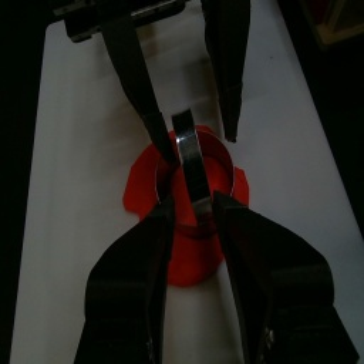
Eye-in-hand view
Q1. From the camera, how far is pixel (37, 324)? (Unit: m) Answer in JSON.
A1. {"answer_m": 0.18}

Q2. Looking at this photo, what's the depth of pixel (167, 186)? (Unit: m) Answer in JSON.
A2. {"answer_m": 0.18}

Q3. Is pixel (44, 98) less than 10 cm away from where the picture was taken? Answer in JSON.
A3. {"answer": false}

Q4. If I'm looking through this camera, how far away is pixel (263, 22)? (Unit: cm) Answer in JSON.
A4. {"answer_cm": 23}

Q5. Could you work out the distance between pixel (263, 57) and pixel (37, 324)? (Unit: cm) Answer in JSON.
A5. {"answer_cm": 27}

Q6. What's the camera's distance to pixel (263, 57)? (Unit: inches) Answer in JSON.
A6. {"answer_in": 9}

